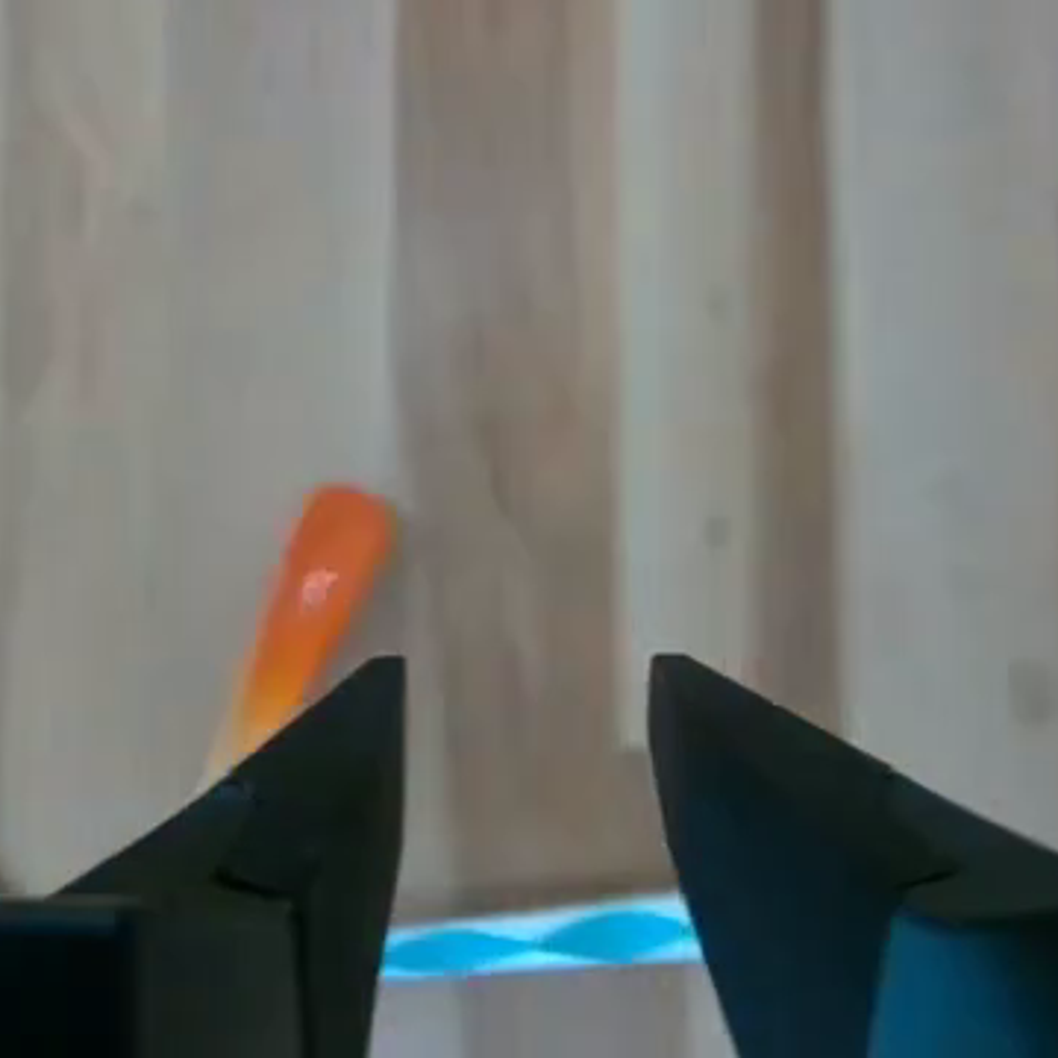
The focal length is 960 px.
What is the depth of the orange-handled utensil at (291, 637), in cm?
16.4
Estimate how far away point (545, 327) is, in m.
0.176
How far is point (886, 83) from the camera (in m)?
0.185
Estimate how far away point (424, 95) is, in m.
0.178
